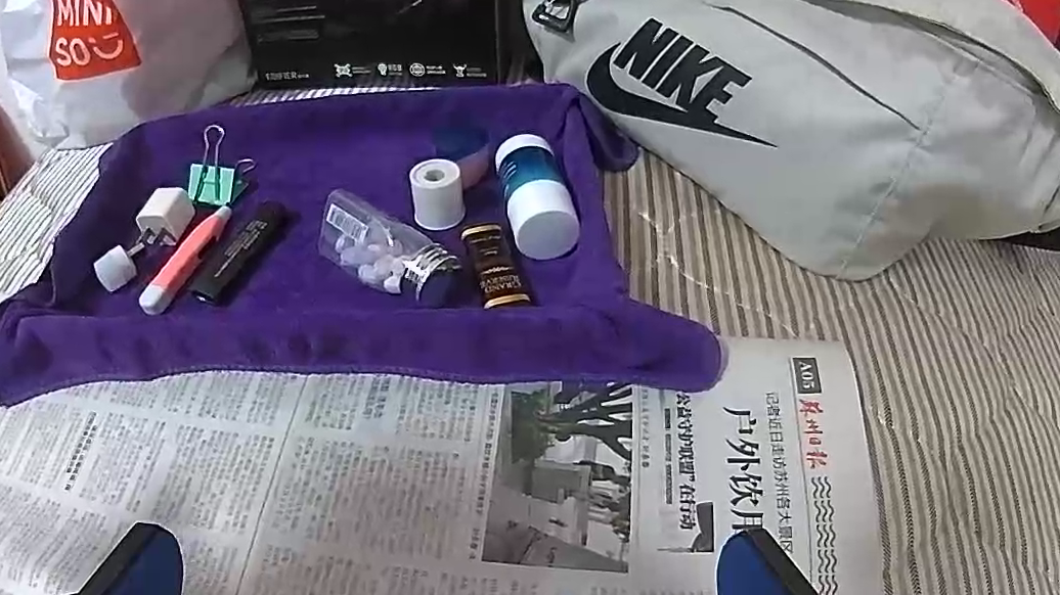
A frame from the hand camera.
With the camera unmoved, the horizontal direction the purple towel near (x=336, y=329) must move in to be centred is right.
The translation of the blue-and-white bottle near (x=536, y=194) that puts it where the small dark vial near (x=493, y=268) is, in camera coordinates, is 0.9 inches to the left, 1.5 inches down and 0.1 inches forward.
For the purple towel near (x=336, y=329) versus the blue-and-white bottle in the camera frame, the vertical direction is down.
